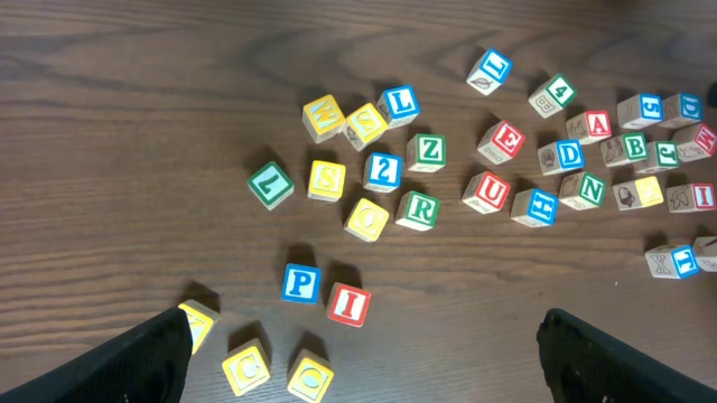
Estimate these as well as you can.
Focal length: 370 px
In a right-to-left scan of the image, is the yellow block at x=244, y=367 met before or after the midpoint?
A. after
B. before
A
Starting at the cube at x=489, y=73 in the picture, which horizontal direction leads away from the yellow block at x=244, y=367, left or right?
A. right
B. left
A
